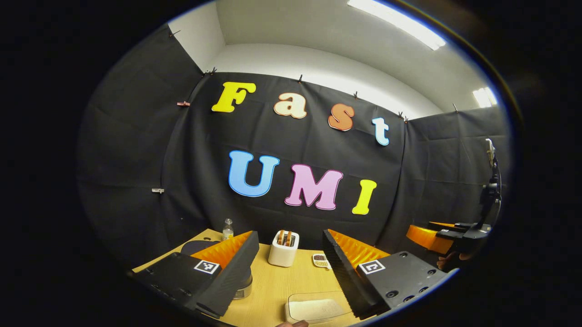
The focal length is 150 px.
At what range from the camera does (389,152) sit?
1032 mm

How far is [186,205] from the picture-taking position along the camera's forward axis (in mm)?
804

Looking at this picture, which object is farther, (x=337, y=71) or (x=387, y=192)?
(x=337, y=71)

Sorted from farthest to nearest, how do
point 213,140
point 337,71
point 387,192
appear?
1. point 337,71
2. point 387,192
3. point 213,140

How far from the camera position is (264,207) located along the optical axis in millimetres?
905

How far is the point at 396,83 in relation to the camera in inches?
48.09

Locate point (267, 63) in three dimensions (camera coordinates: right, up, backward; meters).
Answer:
(-0.252, 1.070, -1.016)

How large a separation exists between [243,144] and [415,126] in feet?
4.776

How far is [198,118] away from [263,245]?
1.103 metres

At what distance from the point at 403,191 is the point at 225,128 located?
1.482 meters

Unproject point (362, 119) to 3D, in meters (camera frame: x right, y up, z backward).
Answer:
(0.538, 0.427, -1.036)

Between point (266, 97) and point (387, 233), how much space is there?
157.7 centimetres

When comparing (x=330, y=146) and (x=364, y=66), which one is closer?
(x=330, y=146)

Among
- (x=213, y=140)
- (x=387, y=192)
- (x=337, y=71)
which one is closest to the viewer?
(x=213, y=140)

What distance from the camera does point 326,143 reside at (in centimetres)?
98.9

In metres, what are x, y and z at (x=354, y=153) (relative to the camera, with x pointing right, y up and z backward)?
(0.432, 0.107, -1.003)

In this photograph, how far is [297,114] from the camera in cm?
98.6

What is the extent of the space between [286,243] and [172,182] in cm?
89.2

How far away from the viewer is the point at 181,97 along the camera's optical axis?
0.749 meters

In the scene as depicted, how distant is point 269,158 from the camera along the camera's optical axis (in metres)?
0.935

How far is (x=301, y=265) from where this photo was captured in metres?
0.633

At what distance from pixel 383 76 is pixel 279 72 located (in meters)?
1.267

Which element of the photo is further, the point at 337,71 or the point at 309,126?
the point at 337,71
